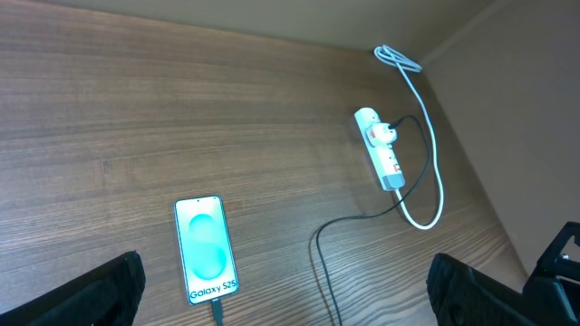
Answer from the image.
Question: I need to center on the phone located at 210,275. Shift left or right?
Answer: left

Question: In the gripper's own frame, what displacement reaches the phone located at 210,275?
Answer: 11.2 centimetres to the left; 24.9 centimetres down; 22.8 centimetres forward

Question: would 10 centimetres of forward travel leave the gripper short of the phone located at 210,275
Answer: Yes

